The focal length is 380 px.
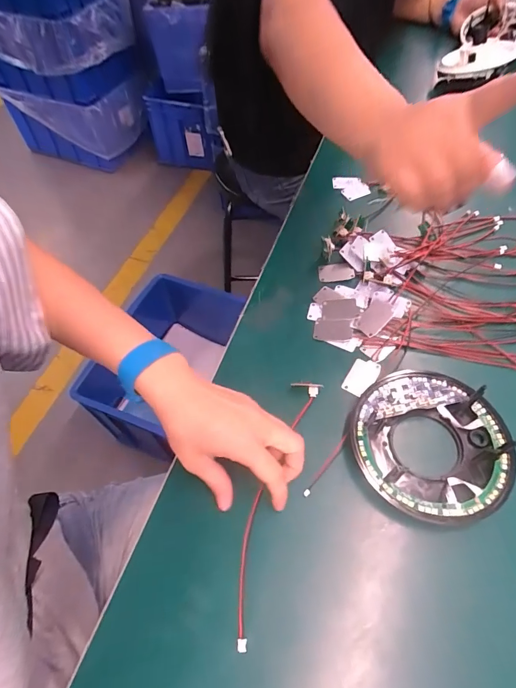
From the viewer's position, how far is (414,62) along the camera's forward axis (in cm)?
88.1

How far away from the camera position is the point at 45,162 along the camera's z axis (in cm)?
185.5

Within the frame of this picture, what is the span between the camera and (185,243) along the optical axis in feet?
5.401

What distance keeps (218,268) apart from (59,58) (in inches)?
37.13

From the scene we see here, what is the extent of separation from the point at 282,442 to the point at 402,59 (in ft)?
3.176

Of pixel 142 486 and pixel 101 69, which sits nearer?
pixel 142 486

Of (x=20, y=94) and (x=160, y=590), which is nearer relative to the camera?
(x=160, y=590)

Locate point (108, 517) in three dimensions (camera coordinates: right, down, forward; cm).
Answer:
(-18.3, 21.2, 46.6)

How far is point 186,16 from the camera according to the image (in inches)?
54.99

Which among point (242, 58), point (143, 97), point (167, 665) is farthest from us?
point (143, 97)

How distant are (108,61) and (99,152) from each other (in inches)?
14.75

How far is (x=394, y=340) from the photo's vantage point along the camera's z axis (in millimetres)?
394

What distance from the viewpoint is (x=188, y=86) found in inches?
63.79

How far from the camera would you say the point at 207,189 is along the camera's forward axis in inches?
56.60

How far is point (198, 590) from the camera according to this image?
287 mm

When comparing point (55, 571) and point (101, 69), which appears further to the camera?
point (101, 69)

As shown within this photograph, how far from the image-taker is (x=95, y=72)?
1.478 m

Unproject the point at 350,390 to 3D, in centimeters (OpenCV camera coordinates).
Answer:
(9.0, 4.5, 36.8)

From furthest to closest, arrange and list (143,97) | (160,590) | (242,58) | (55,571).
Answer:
(143,97)
(242,58)
(55,571)
(160,590)

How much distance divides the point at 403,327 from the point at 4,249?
35.6 cm

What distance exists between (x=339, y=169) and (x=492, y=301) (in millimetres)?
276

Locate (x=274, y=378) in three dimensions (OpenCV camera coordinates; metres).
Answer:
(0.017, 0.034, 0.377)

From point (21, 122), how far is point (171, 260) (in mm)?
915
